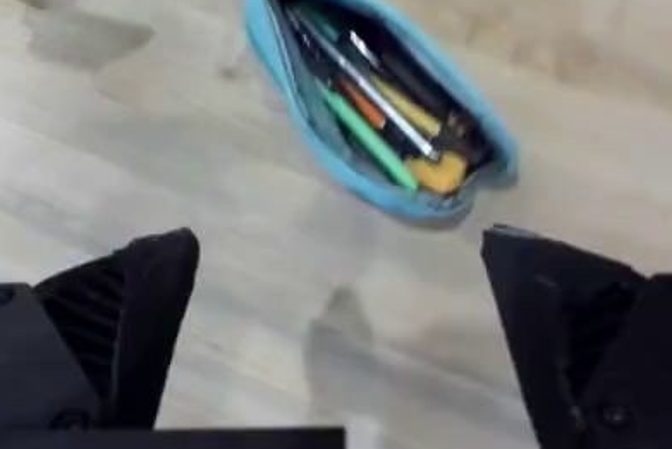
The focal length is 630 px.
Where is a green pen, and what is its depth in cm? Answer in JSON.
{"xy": [353, 121], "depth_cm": 41.4}
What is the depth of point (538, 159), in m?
0.45
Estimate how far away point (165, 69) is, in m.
0.49
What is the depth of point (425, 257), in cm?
44.2
